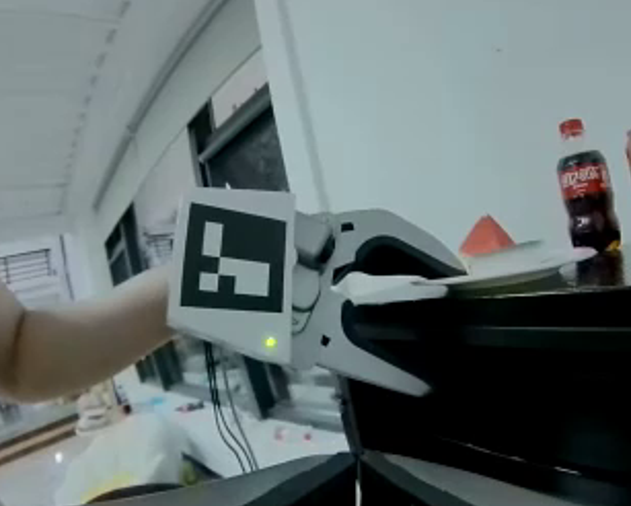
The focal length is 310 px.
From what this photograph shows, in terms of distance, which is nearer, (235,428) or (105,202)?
(235,428)

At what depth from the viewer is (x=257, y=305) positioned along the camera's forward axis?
0.498 feet

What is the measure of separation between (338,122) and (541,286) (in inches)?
27.07

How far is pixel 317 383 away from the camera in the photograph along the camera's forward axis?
4.703ft

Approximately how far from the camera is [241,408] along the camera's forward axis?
160.5 cm

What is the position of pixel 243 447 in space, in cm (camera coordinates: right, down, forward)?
(-36.6, 90.3, 129.0)

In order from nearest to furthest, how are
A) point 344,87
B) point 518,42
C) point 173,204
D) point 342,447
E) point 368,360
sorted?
1. point 368,360
2. point 518,42
3. point 344,87
4. point 342,447
5. point 173,204

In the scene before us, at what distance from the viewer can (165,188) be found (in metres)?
1.981

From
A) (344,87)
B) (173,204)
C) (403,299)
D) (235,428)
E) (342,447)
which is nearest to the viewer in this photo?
(403,299)

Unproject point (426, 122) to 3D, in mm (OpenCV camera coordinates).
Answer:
(219, -273, 602)

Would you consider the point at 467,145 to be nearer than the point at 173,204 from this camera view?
Yes

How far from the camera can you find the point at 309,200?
81.1 centimetres

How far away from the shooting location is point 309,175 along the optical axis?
2.640 feet

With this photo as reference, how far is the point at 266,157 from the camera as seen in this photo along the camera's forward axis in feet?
4.517

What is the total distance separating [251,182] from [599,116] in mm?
1317

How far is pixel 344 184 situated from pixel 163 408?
2276mm

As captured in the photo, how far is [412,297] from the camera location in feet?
0.763

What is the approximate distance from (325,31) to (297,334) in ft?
2.737

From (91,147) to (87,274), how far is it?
1420mm

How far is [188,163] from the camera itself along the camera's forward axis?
1.734 metres

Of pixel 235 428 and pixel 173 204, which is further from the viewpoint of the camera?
pixel 173 204

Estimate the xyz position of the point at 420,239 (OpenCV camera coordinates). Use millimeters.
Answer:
(75, -11, 218)

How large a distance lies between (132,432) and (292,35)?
2168mm
